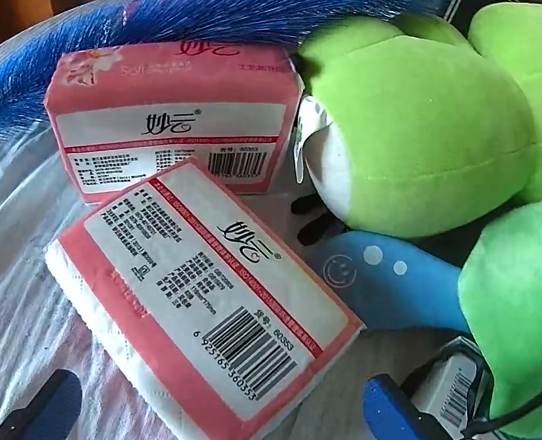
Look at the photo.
For this image, determine the depth of the green plush at pixel x=433, y=120. [centimetres] -> 12.9
Along the viewing direction, how far away is the pink tissue pack at pixel x=202, y=301 (centimetres)? -> 12.1
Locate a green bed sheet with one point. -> Not in frame
How far off is the surface at x=82, y=77 from the surface at x=315, y=289 (centimetres)? -> 13.8
